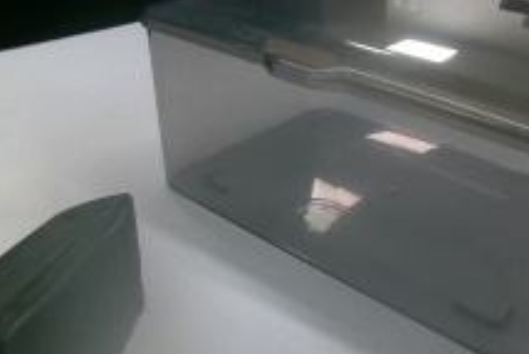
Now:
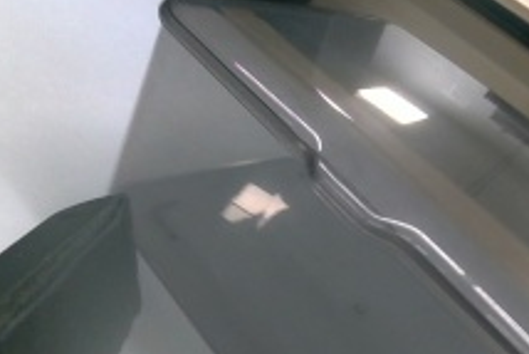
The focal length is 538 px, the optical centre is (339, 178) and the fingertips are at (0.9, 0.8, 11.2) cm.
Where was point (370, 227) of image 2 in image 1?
[320, 83]
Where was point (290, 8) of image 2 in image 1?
out of view
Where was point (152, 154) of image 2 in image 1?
[186, 138]
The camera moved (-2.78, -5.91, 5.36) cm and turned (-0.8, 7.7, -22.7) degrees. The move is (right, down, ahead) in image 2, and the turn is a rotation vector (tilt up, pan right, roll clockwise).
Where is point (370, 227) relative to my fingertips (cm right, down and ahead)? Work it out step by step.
Match in image 1: (320, 83)
Lens distortion: small
Corrected for the turn = (320, 83) rotated by (0.8, -7.7, 22.7) degrees = (289, 60)
Parallax in y = 60 - 227 = -167 px
Pixels from centre = 60 - 178 = -118 px
Depth = (focal length * move down - pixels from centre * move ahead) / parallax = (538 * (-5.91) - (-118) * 5.36) / (-167) = (-3179.58 - (-632.48)) / (-167) = -2547.1 / (-167) = 15.3 cm
Right of the camera = (x - centre x) * depth / focal length = (370 - 339) * 15.3 / 538 = 0.9 cm
Down from the camera = (y - centre y) * depth / focal length = (227 - 178) * 15.3 / 538 = 1.4 cm
Offset = (right, down, depth) - fingertips = (0.9, 1.4, 15.3) - (0.9, 0.8, 11.2) = (0.0, 0.6, 4.1) cm
Is that point where the fingertips would close? no
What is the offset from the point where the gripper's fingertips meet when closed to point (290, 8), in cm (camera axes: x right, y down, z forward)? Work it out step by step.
Match in image 1: out of view, so can't triangulate
Estimated depth ~ 26.2 cm
Right of the camera = (x - centre x) * depth / focal length = (290 - 339) * 26.2 / 538 = -2.4 cm
Down from the camera = (y - centre y) * depth / focal length = (8 - 178) * 26.2 / 538 = -8.3 cm
Offset = (right, down, depth) - fingertips = (-2.4, -8.3, 26.2) - (0.9, 0.8, 11.2) = (-3.3, -9.1, 15.0) cm
Is that point where the fingertips would close? no
